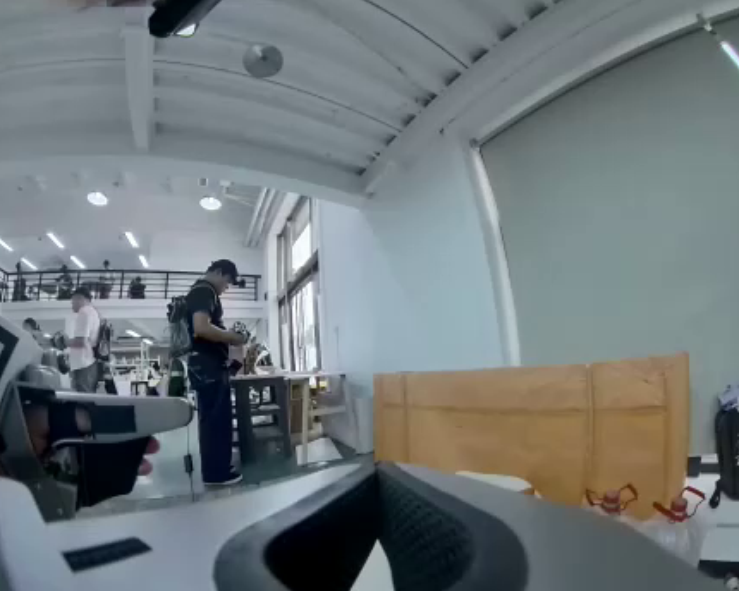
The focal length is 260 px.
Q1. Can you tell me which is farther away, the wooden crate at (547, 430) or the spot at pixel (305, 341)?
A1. spot at pixel (305, 341)

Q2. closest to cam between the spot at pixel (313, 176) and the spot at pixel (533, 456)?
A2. spot at pixel (533, 456)

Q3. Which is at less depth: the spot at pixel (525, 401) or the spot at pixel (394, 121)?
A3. spot at pixel (525, 401)

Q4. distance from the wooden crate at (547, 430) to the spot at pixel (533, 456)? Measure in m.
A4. 0.16

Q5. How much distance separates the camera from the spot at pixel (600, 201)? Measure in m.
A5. 1.05

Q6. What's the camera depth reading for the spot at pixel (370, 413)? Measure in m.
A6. 2.09

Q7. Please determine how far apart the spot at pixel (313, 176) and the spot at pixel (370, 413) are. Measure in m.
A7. 2.16

